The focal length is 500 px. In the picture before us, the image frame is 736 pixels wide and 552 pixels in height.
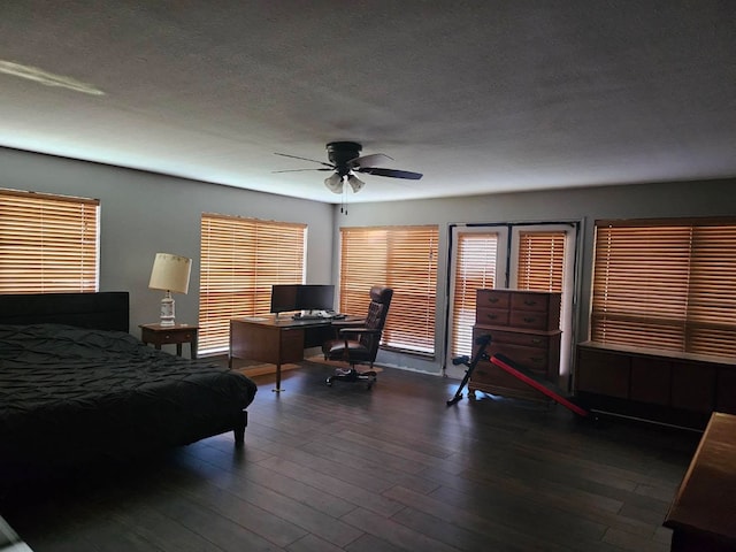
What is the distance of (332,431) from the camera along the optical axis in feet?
14.0

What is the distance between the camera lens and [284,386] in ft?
18.9

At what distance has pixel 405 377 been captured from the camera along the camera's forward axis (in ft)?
21.4

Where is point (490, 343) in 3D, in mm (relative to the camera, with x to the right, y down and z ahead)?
(1373, 754, 5613)

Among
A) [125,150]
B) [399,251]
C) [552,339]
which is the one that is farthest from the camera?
[399,251]

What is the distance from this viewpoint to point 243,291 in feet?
21.9

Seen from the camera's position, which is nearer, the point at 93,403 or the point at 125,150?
the point at 93,403

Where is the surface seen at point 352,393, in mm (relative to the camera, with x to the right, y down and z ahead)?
(-172, 1306, 5547)

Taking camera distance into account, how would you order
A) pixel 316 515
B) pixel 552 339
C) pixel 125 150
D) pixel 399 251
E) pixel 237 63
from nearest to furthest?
pixel 237 63 < pixel 316 515 < pixel 125 150 < pixel 552 339 < pixel 399 251

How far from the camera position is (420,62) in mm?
2277

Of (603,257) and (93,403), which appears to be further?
(603,257)

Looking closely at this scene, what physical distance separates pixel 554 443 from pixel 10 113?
15.6 ft

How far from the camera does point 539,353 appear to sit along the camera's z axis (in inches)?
211

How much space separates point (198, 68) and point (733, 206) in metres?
4.88

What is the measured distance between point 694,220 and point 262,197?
197 inches

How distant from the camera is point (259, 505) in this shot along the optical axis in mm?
2934

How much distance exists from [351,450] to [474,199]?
12.5ft

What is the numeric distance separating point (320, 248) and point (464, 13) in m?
6.01

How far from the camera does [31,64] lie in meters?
2.47

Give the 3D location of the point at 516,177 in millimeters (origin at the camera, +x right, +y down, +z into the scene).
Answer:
(1514, -1000, 5090)

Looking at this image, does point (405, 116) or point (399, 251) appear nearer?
point (405, 116)

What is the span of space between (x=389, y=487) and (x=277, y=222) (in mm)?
4522

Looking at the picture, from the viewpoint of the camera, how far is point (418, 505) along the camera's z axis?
3.00 m
